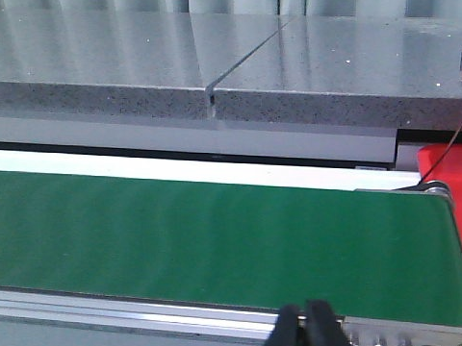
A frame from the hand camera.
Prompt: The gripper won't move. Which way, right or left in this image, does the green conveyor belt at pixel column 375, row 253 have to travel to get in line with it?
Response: left

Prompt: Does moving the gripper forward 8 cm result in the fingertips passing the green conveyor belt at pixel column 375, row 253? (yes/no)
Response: No.

